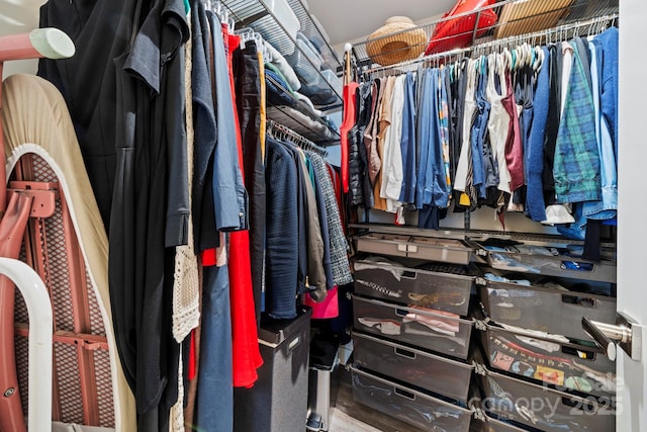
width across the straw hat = 1 ft.
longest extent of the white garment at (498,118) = 2 ft.
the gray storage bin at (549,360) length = 2 ft.
